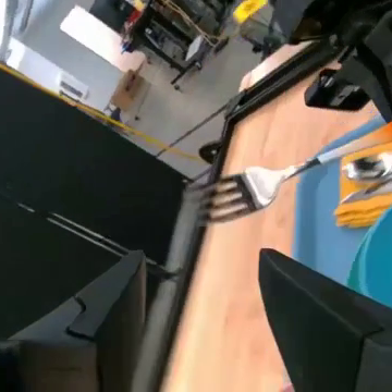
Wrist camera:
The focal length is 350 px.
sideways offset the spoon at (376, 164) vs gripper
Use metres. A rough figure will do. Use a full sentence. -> Seen from the wrist camera, the spoon at (376, 164) is offset from the fingertips by 0.24 m to the right.
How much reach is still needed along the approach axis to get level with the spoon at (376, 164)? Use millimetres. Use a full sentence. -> The gripper's remaining advance to be level with the spoon at (376, 164) is 309 mm.
